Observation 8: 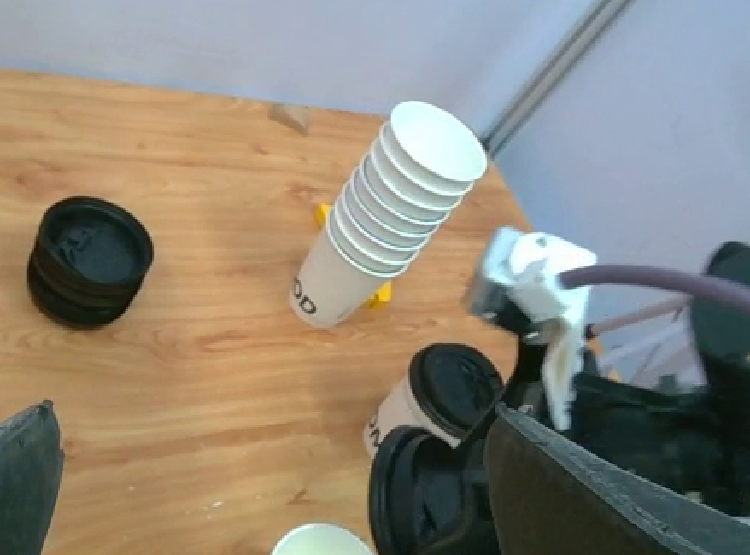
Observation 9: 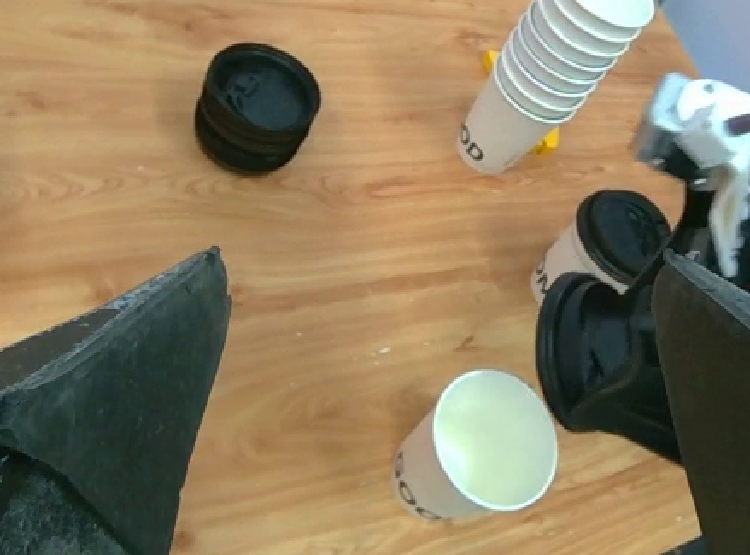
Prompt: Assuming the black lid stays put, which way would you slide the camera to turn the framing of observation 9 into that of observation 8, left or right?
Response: Right

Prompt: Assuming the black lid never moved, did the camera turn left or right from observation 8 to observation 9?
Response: Left

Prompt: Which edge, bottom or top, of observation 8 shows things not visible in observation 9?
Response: Top

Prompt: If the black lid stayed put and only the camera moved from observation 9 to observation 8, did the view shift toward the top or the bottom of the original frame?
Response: The top

